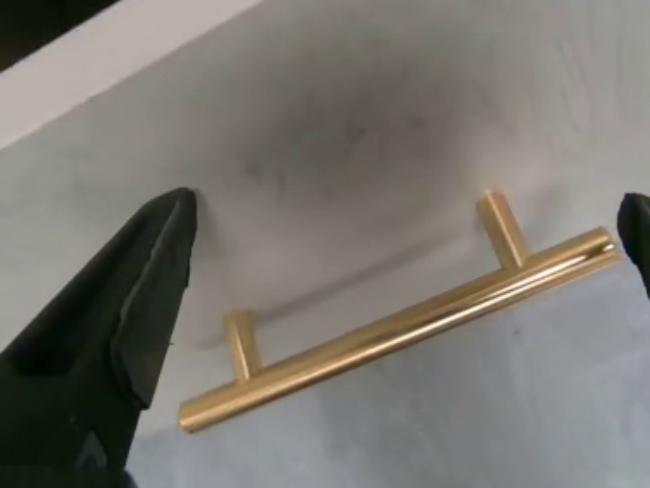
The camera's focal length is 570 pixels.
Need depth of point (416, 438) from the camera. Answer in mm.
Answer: 577 mm
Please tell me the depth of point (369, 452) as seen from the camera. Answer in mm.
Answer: 593 mm
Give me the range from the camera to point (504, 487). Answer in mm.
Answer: 530 mm
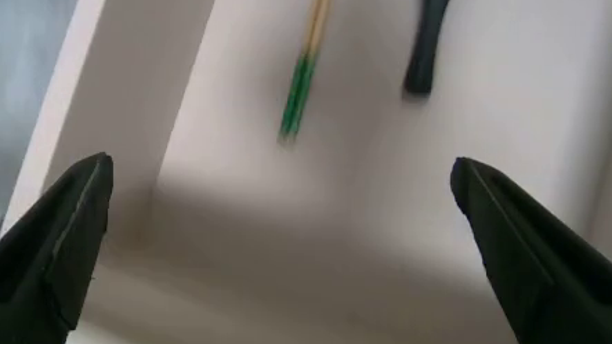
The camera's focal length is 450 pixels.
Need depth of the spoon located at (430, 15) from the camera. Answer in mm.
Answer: 383 mm
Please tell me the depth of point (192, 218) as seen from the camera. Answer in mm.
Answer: 395 mm
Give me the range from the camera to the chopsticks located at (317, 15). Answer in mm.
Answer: 399 mm
